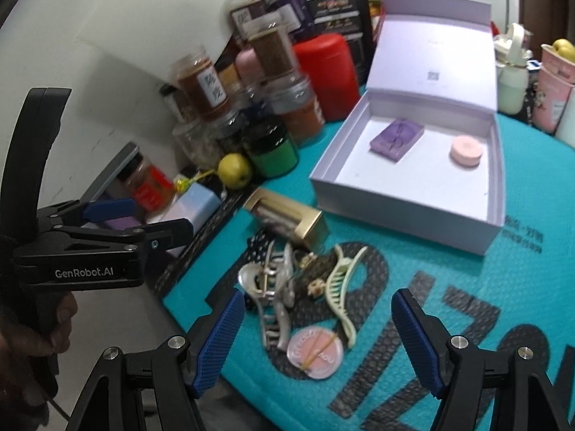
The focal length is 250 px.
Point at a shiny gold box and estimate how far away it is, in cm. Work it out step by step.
Position in the image: (295, 219)
Endpoints: (278, 234), (294, 200)
Span in the image = √((294 - 278)² + (234 - 200)²) = 38 px
Physical span ≈ 4.4 cm
Distance = focal length × physical span / span in the image = 250 × 4.4 / 38 = 28.9 cm
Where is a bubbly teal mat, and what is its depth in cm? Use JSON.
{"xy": [525, 271], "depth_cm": 21.3}
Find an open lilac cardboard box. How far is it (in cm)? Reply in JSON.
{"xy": [404, 207], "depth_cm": 24.8}
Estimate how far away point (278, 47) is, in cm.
29.1
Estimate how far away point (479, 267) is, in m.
0.23
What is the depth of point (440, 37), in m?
0.32
